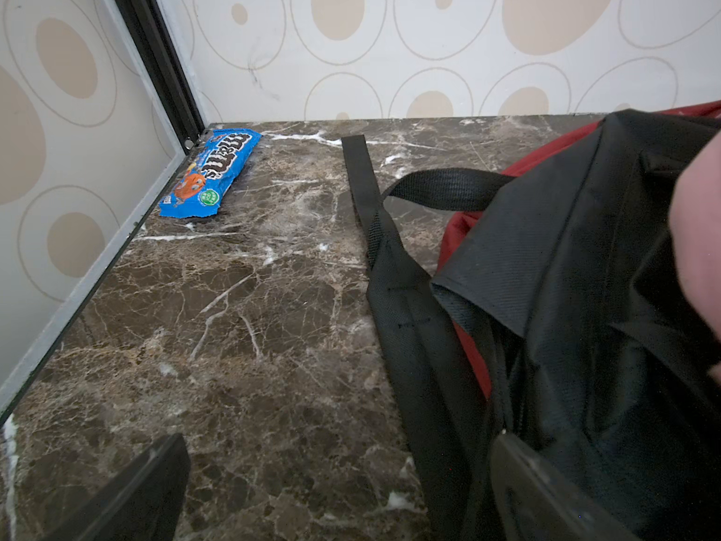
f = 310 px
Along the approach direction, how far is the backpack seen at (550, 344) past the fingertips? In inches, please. Estimated 1.5 in.
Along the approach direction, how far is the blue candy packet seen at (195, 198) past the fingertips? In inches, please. Estimated 8.5 in.
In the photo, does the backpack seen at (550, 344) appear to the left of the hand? no
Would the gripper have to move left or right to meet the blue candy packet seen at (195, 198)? My answer: left.
